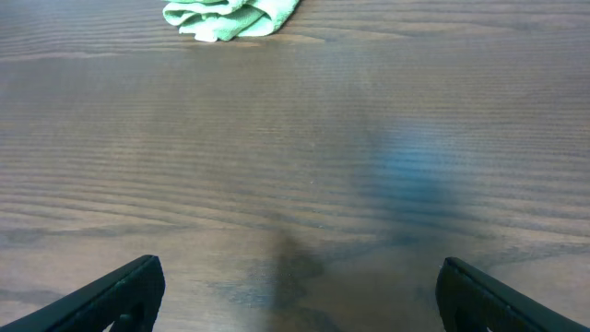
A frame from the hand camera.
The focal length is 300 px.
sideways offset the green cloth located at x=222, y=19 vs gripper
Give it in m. 0.071 metres to the left
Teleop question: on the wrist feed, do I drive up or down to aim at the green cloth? Up
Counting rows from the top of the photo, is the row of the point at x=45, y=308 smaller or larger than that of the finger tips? Larger
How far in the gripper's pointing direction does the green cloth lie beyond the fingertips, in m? 0.245 metres
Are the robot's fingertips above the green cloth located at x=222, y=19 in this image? No
